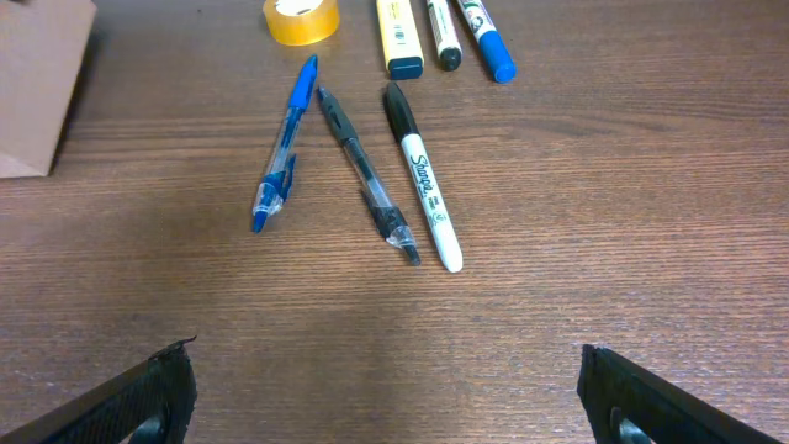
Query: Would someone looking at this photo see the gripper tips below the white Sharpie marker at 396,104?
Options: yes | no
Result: yes
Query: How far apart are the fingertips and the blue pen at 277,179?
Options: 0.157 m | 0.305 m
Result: 0.157 m
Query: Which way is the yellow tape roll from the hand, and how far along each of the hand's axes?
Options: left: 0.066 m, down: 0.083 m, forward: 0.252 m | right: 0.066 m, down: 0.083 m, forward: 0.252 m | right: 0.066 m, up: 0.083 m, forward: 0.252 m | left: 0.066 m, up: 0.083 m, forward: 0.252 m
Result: left: 0.066 m, up: 0.083 m, forward: 0.252 m
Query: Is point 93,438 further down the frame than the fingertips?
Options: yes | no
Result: yes
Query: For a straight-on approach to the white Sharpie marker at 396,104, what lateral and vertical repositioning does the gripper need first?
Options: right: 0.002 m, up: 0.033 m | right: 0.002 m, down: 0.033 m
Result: right: 0.002 m, up: 0.033 m
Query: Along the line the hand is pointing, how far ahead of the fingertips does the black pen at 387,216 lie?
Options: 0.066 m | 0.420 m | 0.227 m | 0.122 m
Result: 0.122 m
